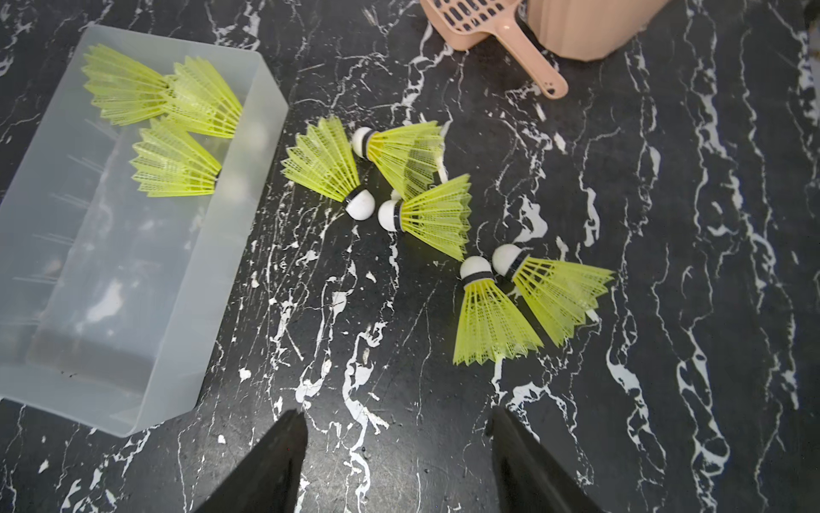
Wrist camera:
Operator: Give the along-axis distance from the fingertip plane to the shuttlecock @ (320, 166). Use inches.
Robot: Approximately 7.2 inches
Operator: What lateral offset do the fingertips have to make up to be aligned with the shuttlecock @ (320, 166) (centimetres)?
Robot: Left by 6.7 centimetres
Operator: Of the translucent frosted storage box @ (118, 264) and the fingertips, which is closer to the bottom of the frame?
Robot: The fingertips
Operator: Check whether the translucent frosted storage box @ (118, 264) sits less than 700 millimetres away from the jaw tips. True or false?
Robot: True
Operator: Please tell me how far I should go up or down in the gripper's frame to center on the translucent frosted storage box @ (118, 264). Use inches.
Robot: Down by 1.5 inches
